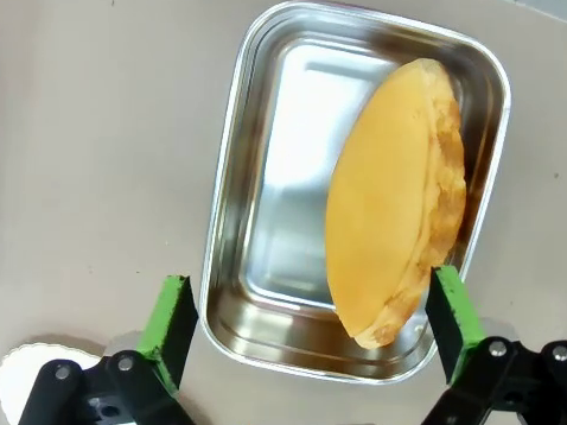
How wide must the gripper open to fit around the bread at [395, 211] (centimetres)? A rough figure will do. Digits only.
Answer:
7
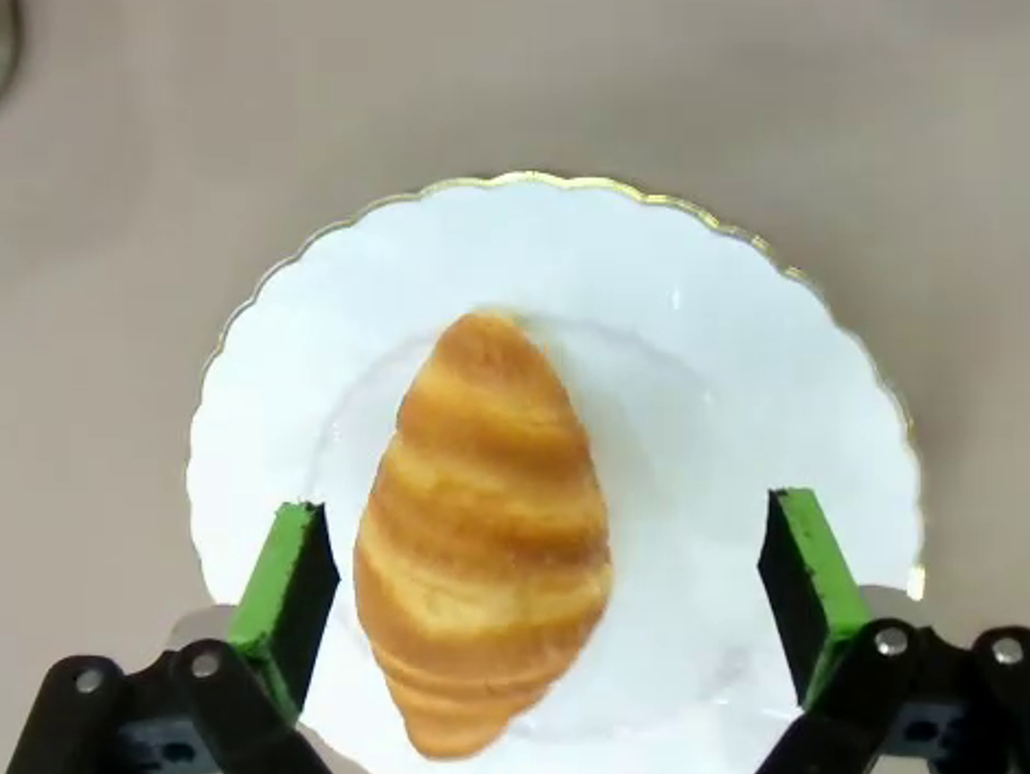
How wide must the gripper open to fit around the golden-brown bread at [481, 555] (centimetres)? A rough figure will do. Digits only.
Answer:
7
